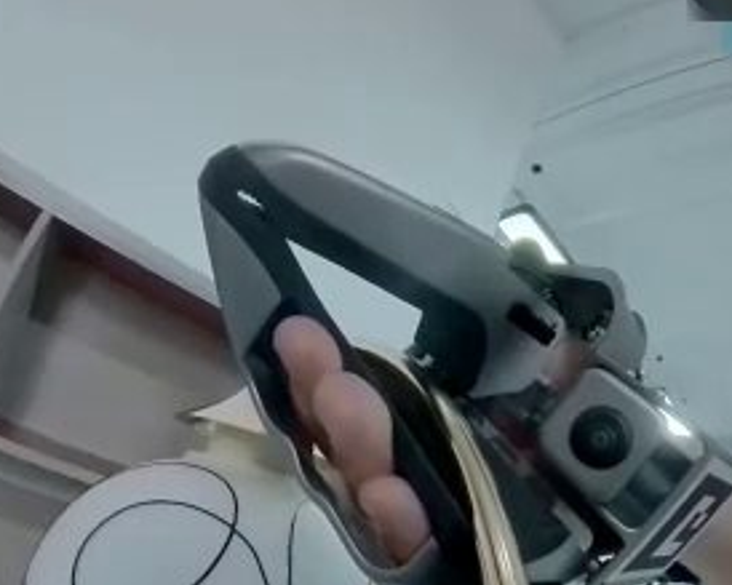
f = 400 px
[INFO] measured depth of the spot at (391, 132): 0.858 m
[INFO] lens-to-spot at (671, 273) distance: 1.896 m
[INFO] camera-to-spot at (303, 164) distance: 0.099 m
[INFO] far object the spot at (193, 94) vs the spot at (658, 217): The spot at (658, 217)
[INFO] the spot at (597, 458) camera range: 0.095 m
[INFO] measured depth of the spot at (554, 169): 1.884 m
